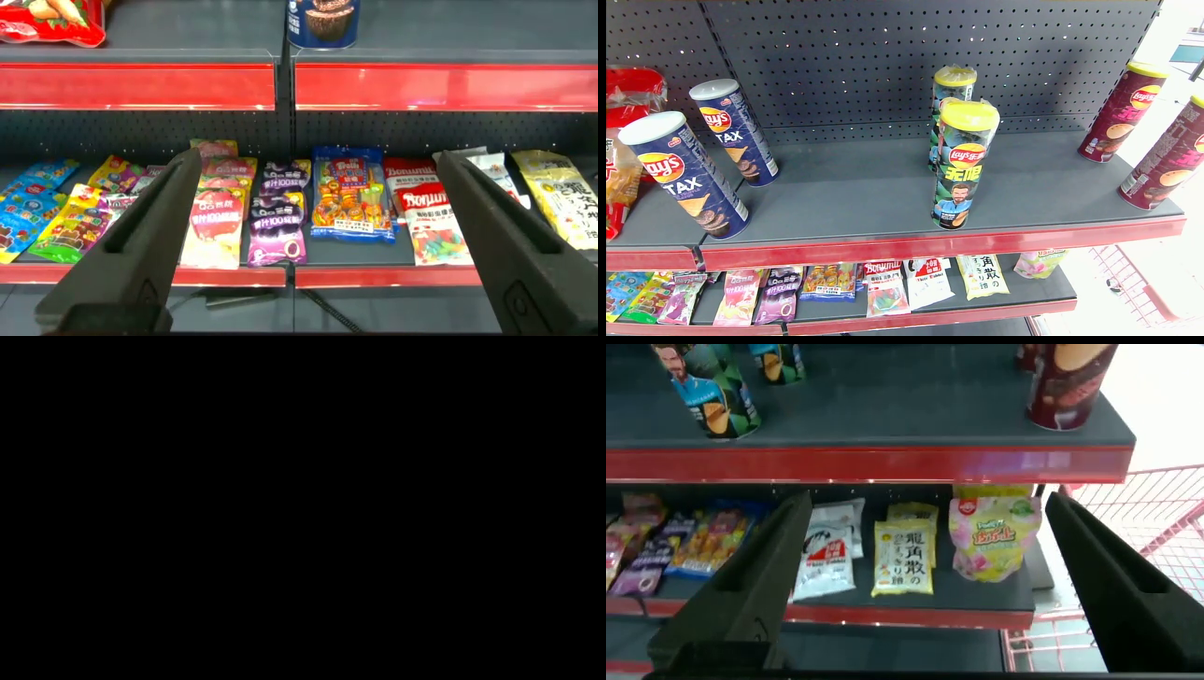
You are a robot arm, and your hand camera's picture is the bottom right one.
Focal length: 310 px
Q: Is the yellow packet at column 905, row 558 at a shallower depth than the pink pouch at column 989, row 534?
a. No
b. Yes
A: a
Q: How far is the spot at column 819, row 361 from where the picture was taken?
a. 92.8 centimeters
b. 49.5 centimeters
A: b
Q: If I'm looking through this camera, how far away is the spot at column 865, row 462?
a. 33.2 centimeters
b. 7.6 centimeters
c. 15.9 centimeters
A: a
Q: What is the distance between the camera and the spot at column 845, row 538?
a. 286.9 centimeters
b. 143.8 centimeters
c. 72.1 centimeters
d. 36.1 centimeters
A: c
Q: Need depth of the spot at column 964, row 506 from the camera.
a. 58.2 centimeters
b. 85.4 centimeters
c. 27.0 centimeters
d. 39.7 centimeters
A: a
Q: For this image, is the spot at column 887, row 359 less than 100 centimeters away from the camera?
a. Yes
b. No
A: a
